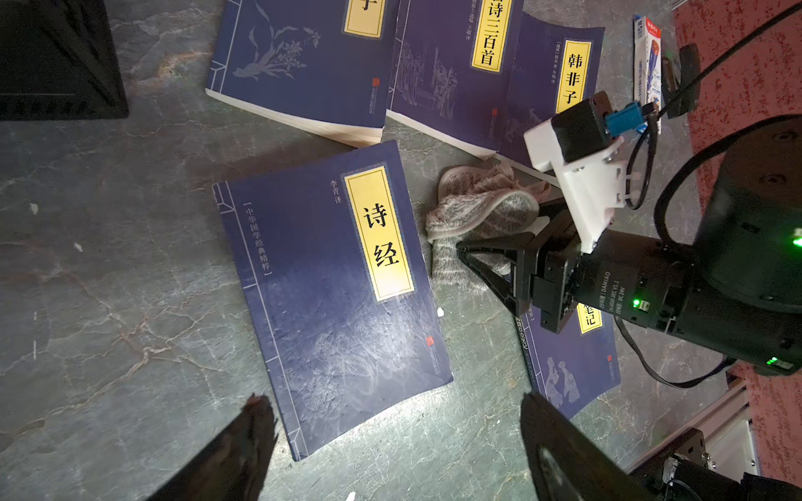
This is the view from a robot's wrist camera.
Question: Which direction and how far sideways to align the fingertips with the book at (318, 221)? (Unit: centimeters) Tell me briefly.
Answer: Roughly 5.7 centimetres left.

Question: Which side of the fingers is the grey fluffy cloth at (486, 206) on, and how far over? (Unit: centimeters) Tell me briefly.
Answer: Probably 8.3 centimetres right.

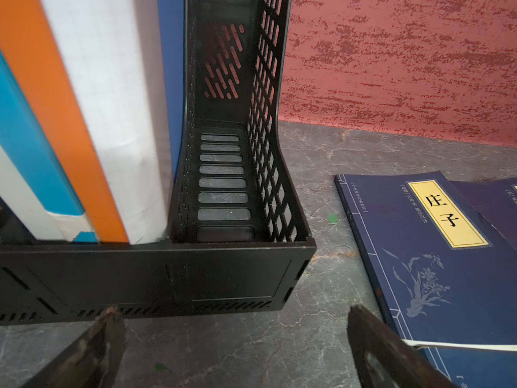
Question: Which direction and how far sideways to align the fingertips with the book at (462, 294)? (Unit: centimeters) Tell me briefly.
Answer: Roughly 19.5 centimetres right.

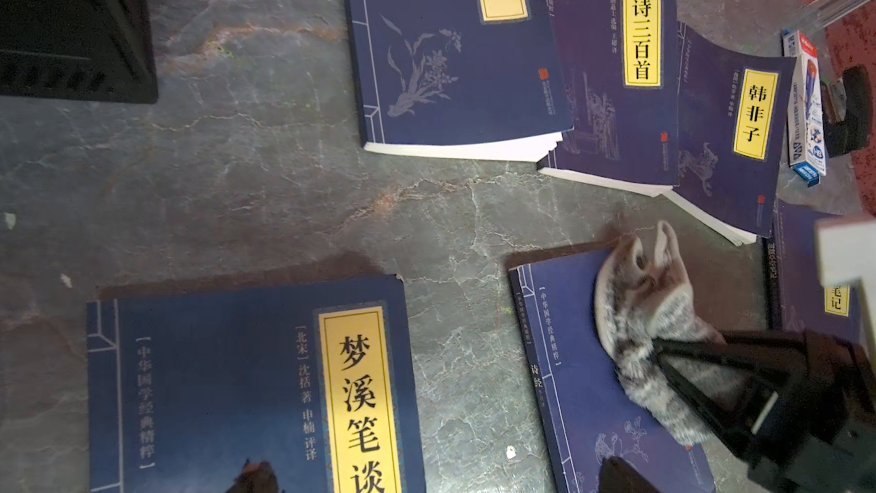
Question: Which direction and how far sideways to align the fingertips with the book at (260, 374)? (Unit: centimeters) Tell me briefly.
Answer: Roughly 8.0 centimetres left.

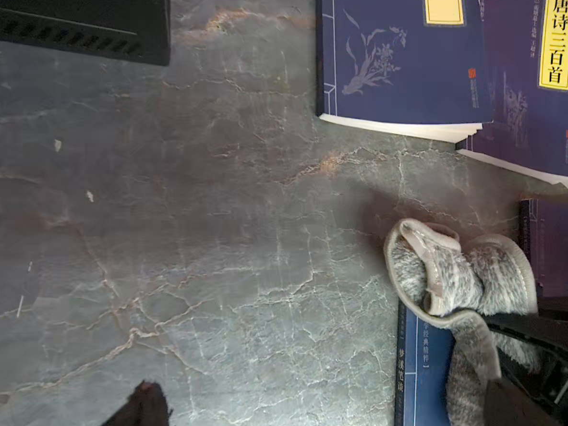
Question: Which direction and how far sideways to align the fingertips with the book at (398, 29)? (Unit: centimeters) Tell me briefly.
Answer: Roughly 5.5 centimetres right.

